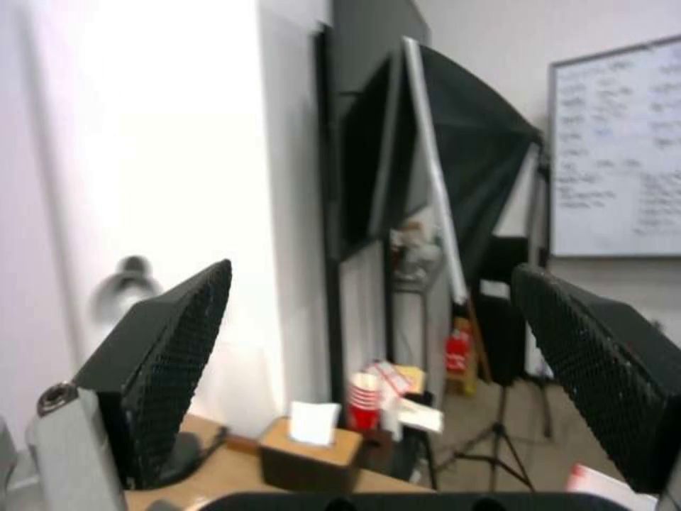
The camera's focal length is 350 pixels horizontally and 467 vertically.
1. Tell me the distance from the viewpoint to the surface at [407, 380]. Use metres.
1.31
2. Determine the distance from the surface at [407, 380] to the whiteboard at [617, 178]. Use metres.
1.53
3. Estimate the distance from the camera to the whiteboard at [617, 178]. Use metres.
1.86
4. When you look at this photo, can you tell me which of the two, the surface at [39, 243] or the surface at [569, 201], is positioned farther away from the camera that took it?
surface at [569, 201]
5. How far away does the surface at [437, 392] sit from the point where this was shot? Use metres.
2.17
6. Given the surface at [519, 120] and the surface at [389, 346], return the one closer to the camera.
surface at [519, 120]
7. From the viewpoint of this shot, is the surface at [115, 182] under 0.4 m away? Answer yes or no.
no
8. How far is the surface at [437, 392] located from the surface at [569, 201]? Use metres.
1.15
